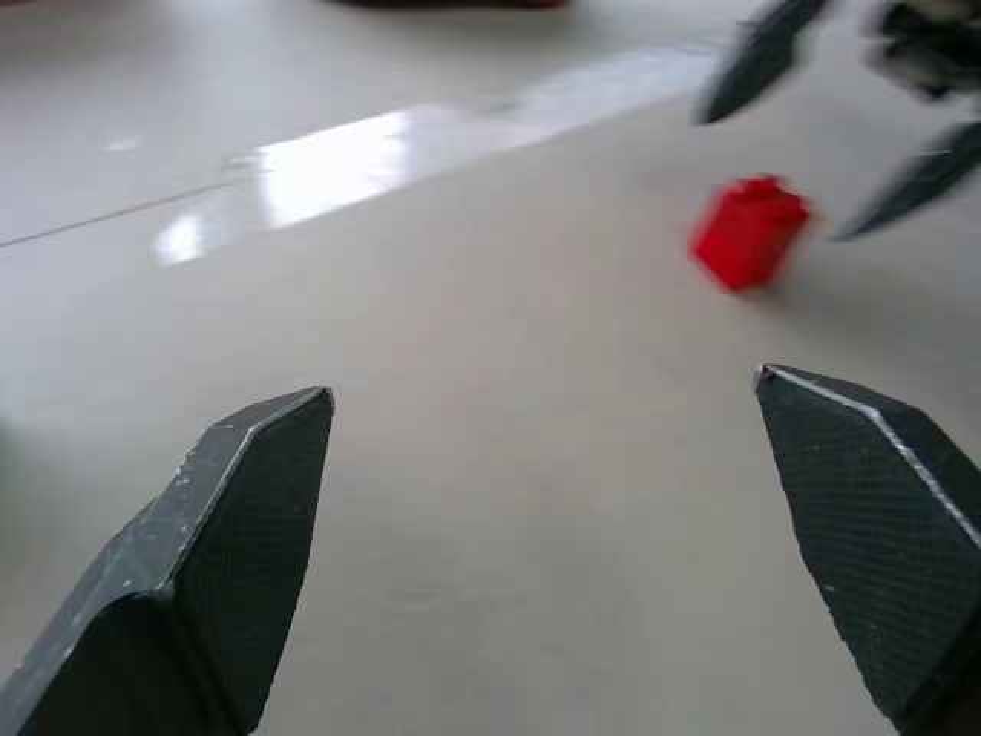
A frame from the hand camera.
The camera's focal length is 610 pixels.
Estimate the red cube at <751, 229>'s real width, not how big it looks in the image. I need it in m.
0.038
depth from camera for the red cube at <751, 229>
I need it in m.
0.251
